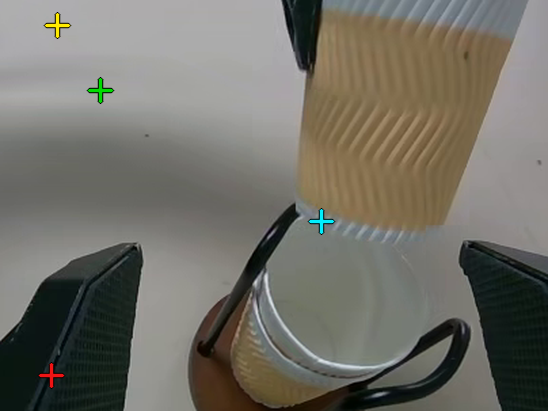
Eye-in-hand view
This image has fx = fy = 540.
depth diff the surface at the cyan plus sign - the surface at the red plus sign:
10.9 cm.
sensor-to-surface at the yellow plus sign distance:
41.4 cm.
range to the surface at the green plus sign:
39.1 cm.
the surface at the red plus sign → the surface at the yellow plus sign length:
41.5 cm.
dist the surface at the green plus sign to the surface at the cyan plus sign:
27.9 cm.
